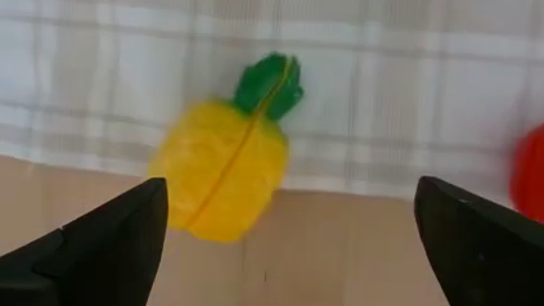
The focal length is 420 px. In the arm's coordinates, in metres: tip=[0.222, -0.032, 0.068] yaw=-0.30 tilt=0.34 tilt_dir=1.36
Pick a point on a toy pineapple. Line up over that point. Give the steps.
Toy pineapple: pixel (221, 156)
Going straight down, the gripper lands at: (276, 180)
Offset right in the picture ≈ -0.019 m
Offset up in the picture ≈ 0.009 m
Picture right, in the arm's axes = (cos(yaw), sin(yaw)) = (cos(-0.30), sin(-0.30)) = (0.955, -0.296)
Picture up, in the arm's axes = (-sin(yaw), cos(yaw)) = (0.296, 0.955)
Move = offset right × picture right + offset up × picture up = -0.019 × (0.955, -0.296) + 0.009 × (0.296, 0.955) = (-0.015, 0.014) m
Goal = tip + move = (0.222, -0.032) + (-0.015, 0.014) = (0.207, -0.018) m
Length of the move = √((-0.015)² + 0.014²) = 0.021 m
Lined up to begin with (within 0.02 m)? 0.021 ≥ 0.02, so no
